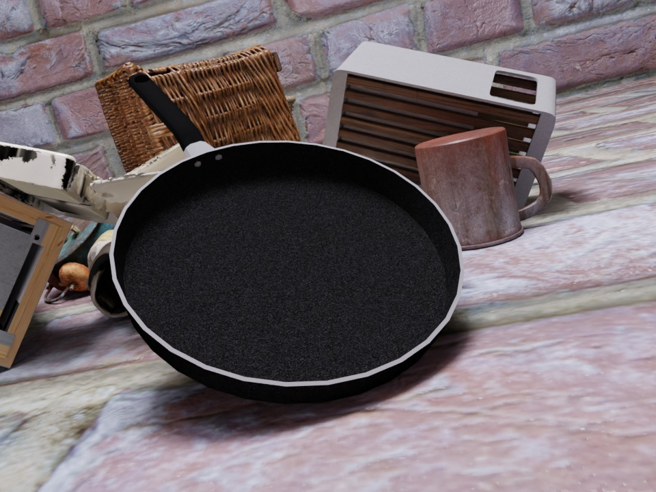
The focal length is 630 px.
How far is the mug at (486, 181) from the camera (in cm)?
61.8
